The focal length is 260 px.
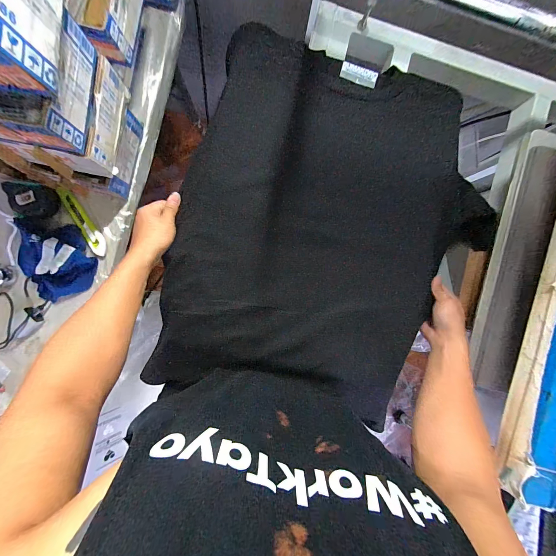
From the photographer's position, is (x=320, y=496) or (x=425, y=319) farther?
(x=425, y=319)

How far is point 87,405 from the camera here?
0.289 metres

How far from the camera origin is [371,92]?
0.454 meters

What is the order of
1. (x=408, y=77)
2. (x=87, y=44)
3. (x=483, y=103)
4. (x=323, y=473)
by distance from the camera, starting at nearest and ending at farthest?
1. (x=323, y=473)
2. (x=87, y=44)
3. (x=408, y=77)
4. (x=483, y=103)

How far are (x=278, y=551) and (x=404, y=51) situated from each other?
0.807 meters

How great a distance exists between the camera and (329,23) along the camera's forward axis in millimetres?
538

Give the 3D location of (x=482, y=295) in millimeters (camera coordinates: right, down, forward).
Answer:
(399, 34, 505)

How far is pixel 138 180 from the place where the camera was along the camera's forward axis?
55.6 centimetres

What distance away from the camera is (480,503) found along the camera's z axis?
26.4 centimetres

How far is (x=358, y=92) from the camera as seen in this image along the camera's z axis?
45.1 cm

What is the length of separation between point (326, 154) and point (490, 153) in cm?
77.2

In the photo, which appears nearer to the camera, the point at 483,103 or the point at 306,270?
the point at 306,270

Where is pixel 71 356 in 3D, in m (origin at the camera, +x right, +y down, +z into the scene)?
(-0.238, 0.091, 0.299)

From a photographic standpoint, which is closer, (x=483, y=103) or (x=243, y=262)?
(x=243, y=262)

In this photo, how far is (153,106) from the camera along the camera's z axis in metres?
0.538

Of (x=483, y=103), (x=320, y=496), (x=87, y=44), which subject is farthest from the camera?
(x=483, y=103)

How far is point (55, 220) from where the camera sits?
531 mm

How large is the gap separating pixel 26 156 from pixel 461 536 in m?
0.706

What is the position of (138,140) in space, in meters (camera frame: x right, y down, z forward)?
(-0.281, -0.277, 0.523)

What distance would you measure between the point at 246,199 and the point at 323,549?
1.457 feet

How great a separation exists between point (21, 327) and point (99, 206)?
28.8 centimetres

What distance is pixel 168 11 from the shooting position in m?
0.526

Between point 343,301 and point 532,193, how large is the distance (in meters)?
0.392
